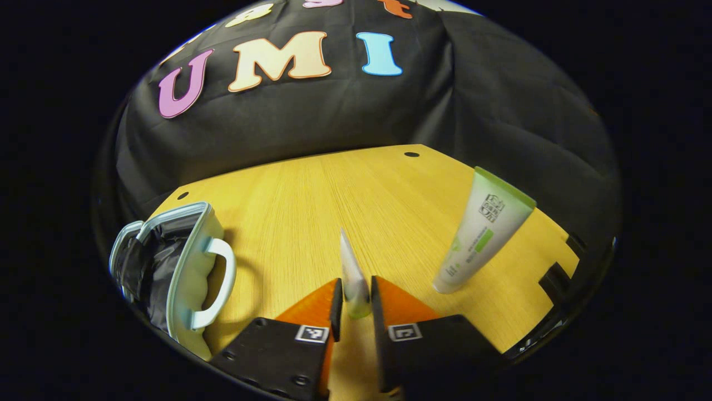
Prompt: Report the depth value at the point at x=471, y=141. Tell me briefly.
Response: The camera is 26.1 in from the point at x=471, y=141.

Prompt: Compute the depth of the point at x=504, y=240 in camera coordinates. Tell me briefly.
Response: It's 3.7 in away.

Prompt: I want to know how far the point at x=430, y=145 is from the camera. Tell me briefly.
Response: Roughly 26.4 in from the viewpoint.

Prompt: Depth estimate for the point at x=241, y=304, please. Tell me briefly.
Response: It's roughly 6.0 in from the lens.

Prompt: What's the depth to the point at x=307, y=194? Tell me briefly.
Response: It's about 15.2 in away.

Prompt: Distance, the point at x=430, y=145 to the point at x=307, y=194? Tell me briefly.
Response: About 22.6 in apart.

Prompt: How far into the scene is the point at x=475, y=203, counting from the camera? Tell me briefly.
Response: About 4.4 in from the camera.

